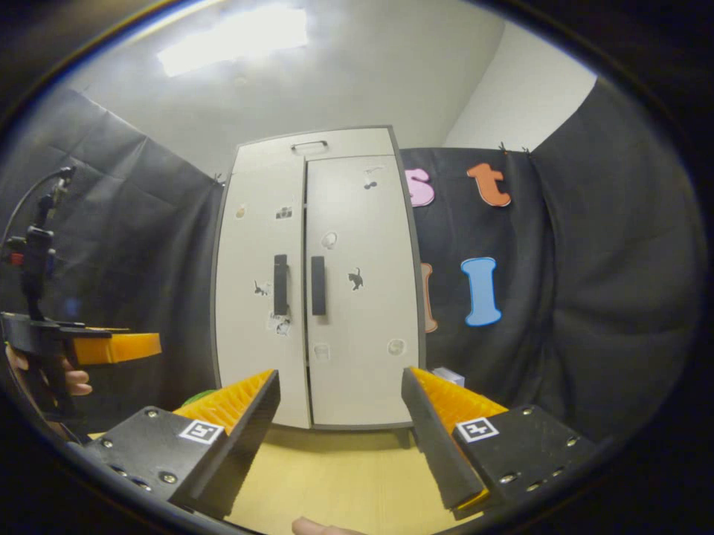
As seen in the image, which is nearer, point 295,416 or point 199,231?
point 295,416

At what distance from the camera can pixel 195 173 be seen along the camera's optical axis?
1.079 meters

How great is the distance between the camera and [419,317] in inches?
19.88

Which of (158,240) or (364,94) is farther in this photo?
(364,94)

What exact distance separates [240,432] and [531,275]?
3.765ft

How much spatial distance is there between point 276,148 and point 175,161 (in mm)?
683

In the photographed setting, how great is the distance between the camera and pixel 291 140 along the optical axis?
2.160 feet

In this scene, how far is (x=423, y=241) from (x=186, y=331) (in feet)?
3.958

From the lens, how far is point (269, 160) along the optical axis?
63.7 centimetres

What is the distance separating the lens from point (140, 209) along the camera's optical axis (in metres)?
0.772

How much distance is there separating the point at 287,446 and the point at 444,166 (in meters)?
1.413

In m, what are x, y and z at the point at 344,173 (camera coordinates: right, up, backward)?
(-0.030, 0.289, -0.600)

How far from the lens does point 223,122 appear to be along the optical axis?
148.8 centimetres

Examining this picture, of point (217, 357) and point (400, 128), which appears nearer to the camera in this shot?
point (217, 357)

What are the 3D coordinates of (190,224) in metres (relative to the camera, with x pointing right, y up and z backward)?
(-0.881, 0.271, -1.026)

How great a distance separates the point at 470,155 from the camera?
3.398ft

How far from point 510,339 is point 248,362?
99.9 centimetres

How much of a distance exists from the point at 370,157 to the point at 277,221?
13.10 inches

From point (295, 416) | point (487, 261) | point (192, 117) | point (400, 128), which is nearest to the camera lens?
point (295, 416)

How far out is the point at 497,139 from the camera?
1.282m

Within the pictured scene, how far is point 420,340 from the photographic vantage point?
0.493 m

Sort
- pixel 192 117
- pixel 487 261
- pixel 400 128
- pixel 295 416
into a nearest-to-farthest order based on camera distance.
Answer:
pixel 295 416 → pixel 487 261 → pixel 192 117 → pixel 400 128

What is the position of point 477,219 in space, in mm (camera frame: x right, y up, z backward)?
(543, 244, -954)
